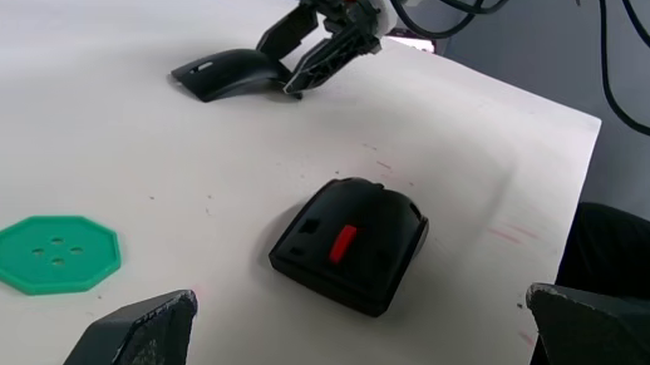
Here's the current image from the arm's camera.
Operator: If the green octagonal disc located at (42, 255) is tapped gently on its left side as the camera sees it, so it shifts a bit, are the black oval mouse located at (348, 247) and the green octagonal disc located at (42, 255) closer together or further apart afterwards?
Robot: closer together
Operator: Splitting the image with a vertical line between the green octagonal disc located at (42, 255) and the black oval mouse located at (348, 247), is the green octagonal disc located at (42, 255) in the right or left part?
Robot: left
